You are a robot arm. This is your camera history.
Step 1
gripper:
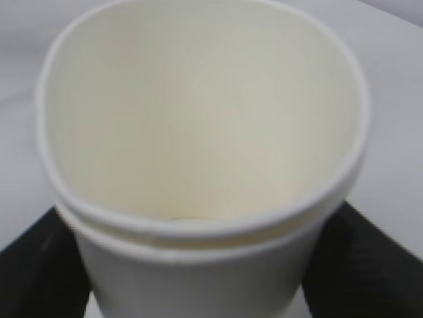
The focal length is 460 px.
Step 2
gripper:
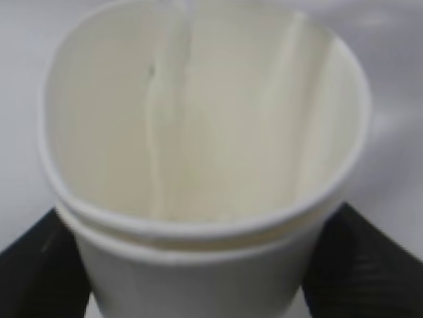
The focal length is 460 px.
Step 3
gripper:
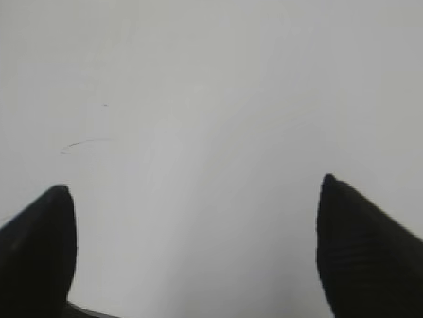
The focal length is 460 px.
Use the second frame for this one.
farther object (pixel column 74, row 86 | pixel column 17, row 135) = Pixel column 17, row 135.
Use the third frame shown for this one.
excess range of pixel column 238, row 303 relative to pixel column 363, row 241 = 9.3 inches.
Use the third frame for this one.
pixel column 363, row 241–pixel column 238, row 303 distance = 9.9 inches.
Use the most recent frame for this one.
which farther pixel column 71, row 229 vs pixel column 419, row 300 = Pixel column 71, row 229.
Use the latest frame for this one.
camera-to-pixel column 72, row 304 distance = 12.8 inches.
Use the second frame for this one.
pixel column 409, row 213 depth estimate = 8.5 inches.
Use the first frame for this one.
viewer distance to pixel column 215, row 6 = 4.2 inches.
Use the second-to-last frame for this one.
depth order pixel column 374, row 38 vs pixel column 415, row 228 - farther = Pixel column 374, row 38.
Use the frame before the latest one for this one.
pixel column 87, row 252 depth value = 3.8 inches.
